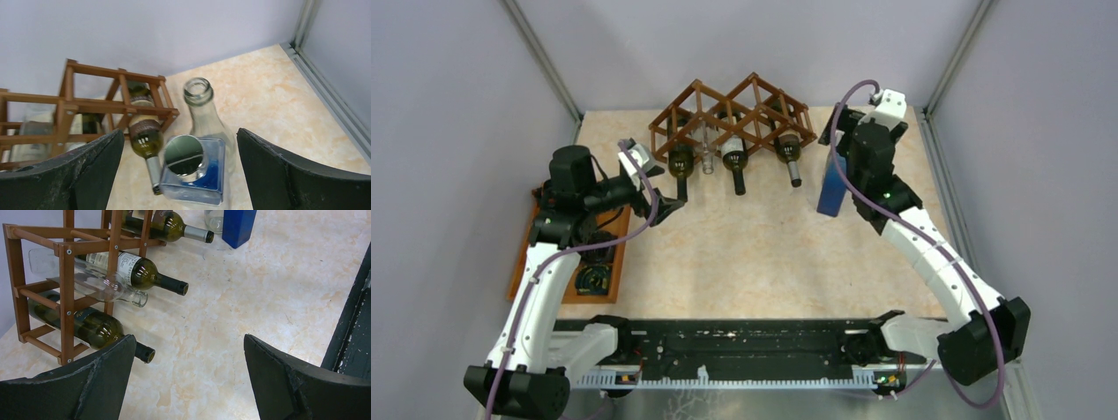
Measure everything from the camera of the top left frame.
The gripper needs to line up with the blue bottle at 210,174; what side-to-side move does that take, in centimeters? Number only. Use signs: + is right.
2.6
